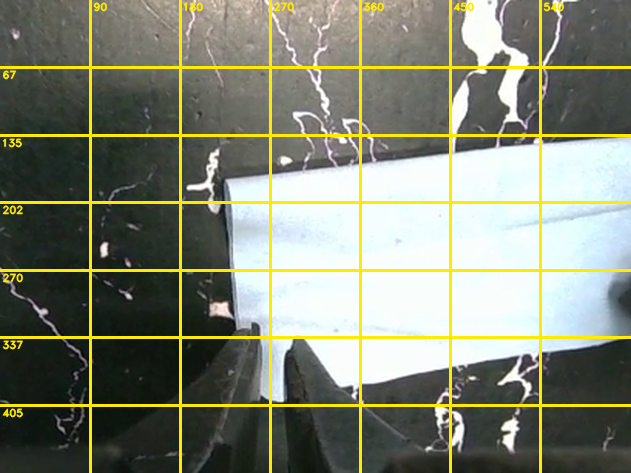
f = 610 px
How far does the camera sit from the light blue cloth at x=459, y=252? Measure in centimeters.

17.3 centimeters.

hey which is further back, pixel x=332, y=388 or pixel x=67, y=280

Pixel x=67, y=280.

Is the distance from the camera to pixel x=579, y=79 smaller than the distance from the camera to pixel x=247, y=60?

No.

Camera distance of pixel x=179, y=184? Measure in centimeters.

14.9 centimeters.

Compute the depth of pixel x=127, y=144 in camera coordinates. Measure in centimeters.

14.4 centimeters.

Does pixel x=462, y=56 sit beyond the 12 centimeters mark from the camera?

Yes.

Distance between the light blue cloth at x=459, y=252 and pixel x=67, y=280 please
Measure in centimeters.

10.6 centimeters.

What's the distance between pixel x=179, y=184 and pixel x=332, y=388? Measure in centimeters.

7.0 centimeters.

